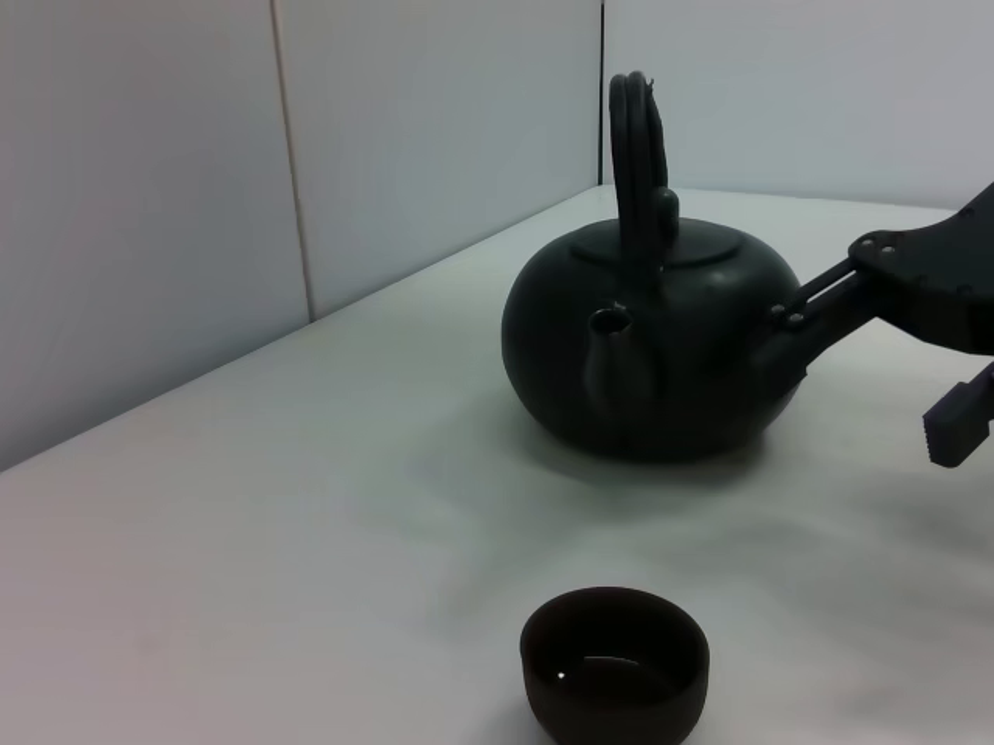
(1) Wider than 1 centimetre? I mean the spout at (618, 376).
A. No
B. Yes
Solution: B
